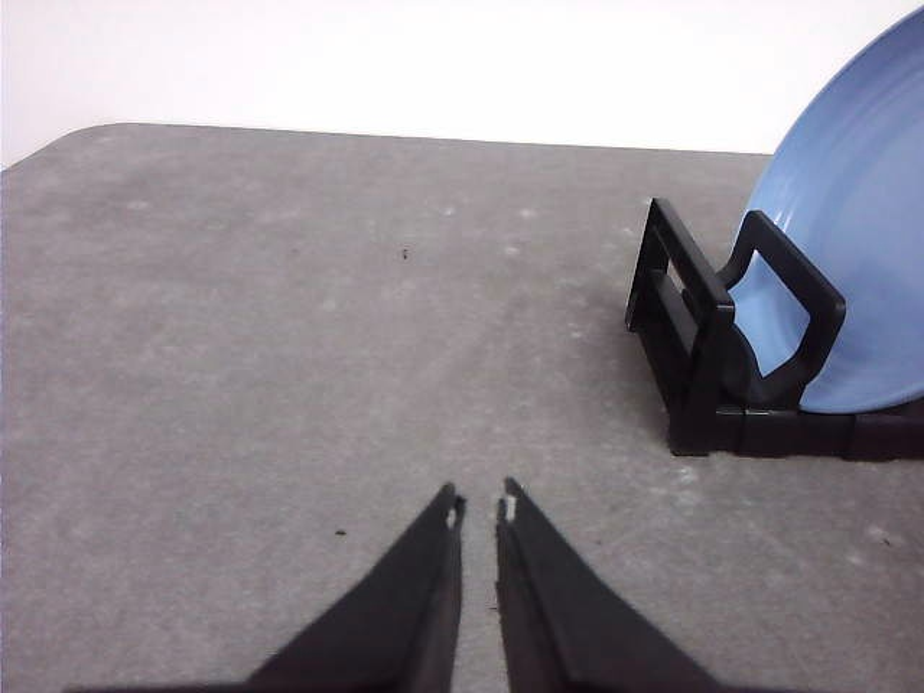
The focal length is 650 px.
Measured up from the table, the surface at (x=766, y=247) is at 0.07 m.
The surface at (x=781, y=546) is 0.00 m above the table.
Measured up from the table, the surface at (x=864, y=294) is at 0.06 m.
